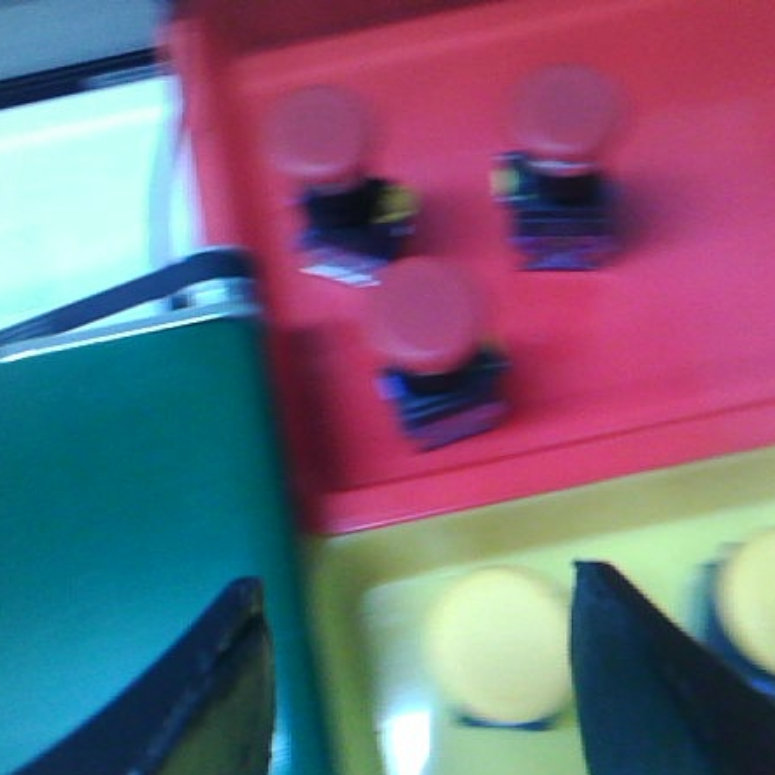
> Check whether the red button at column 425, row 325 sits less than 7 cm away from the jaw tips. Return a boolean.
False
